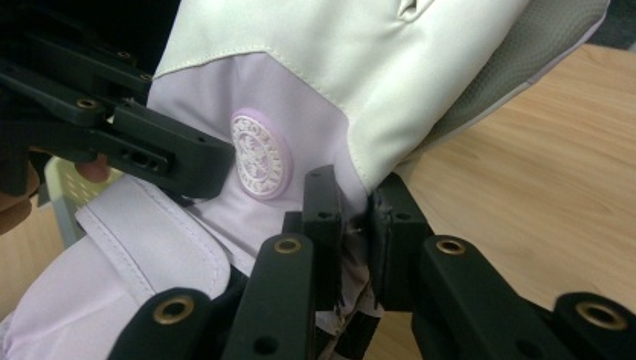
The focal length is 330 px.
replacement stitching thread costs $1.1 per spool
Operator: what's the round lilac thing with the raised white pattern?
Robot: a round badge
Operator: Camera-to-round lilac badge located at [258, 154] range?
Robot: About 96 millimetres.
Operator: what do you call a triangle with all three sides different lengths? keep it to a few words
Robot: a scalene triangle
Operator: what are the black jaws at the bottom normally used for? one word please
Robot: gripping
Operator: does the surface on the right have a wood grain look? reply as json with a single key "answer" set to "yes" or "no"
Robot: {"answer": "yes"}
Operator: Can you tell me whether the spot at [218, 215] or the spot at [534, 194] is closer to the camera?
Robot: The spot at [218, 215].
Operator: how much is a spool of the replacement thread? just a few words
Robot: $1.1 per spool
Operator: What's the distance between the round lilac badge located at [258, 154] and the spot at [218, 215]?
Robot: About 23 millimetres.
